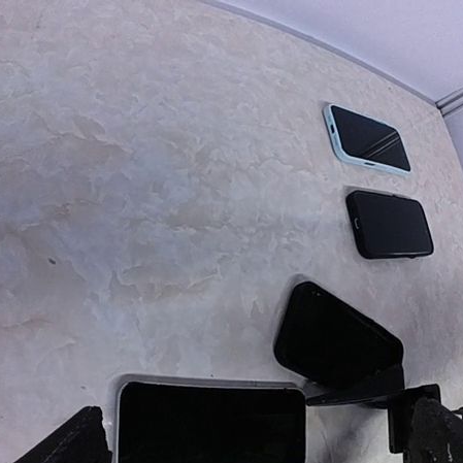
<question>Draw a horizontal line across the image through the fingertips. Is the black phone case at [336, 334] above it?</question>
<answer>yes</answer>
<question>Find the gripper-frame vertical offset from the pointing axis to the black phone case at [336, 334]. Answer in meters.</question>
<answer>0.120 m down</answer>
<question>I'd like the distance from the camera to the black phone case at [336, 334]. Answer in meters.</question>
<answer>0.314 m</answer>
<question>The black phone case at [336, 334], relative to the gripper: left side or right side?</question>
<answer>right</answer>
